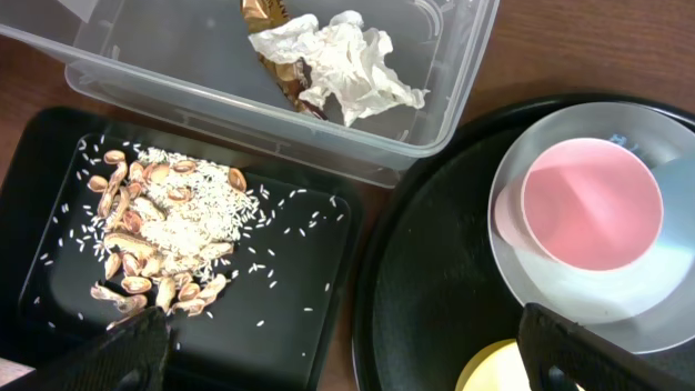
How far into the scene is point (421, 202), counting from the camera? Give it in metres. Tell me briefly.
0.294 metres.
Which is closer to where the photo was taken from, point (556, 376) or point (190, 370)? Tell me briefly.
Should be point (556, 376).
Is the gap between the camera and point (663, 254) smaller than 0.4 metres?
Yes.
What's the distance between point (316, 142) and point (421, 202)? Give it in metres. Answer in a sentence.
They're about 0.098 metres apart.
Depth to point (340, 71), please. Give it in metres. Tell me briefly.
0.269 metres or so.
